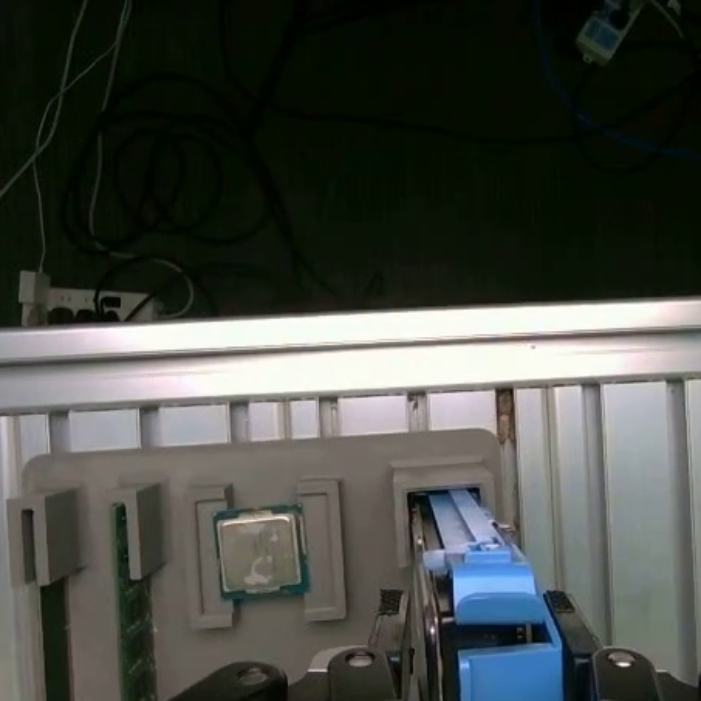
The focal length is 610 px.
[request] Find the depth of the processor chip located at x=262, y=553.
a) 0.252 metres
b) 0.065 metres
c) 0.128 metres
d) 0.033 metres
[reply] a) 0.252 metres
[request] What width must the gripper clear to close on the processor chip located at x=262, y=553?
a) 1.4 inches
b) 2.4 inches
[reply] a) 1.4 inches
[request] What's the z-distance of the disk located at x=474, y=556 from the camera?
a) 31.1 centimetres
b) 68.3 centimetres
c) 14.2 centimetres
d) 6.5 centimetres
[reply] c) 14.2 centimetres
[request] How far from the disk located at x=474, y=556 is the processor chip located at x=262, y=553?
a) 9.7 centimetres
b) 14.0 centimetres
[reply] b) 14.0 centimetres
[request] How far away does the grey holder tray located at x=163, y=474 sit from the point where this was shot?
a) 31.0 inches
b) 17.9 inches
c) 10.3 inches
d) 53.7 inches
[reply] c) 10.3 inches
